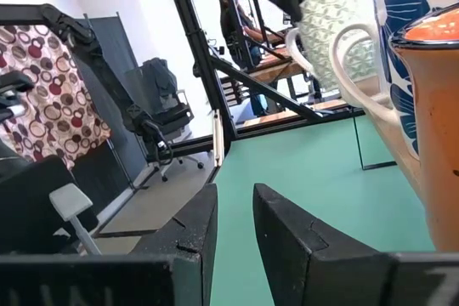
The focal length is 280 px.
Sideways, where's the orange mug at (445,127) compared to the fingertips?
5.8 centimeters right
